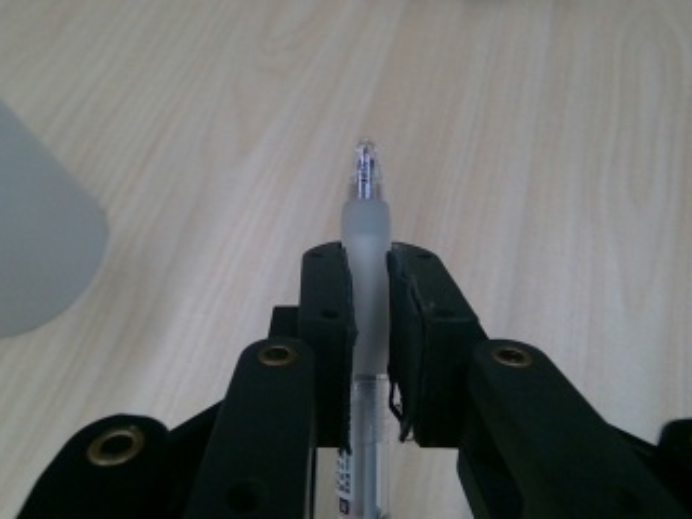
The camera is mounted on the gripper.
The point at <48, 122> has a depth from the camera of 26.5 centimetres.
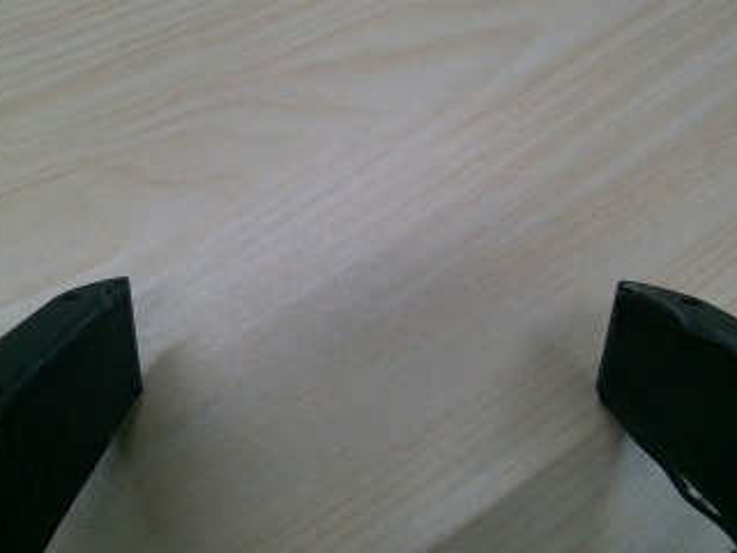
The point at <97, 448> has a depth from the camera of 7.3 centimetres.
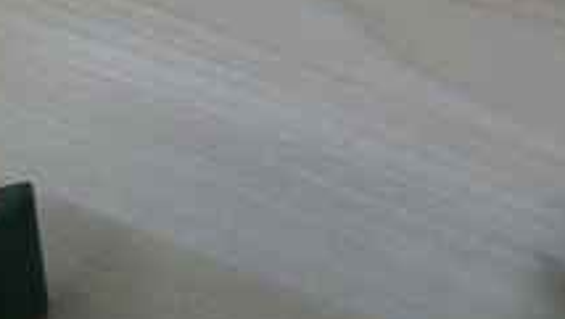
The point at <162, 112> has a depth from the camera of 11.5 centimetres.
